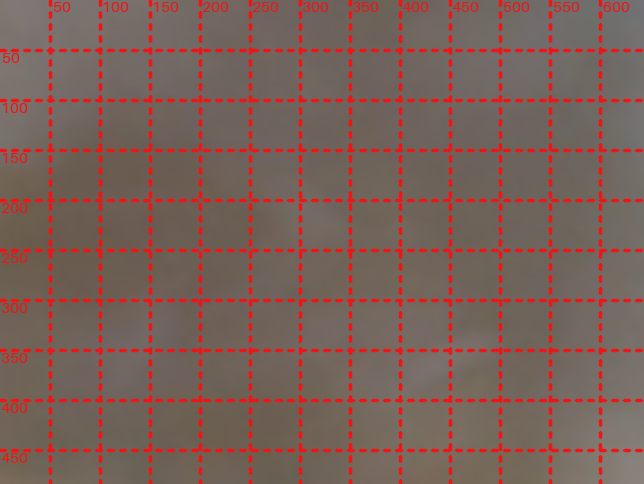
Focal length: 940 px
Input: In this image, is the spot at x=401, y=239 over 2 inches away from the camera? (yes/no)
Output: yes
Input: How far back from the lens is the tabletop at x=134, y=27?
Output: ~3.1 inches
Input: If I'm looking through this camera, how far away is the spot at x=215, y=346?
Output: ~3.6 inches
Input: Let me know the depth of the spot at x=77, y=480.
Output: ~3.7 inches
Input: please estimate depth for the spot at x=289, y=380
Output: ~3.7 inches
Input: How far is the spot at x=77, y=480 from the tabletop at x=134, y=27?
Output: ~1.8 inches
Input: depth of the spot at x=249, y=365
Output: ~3.6 inches
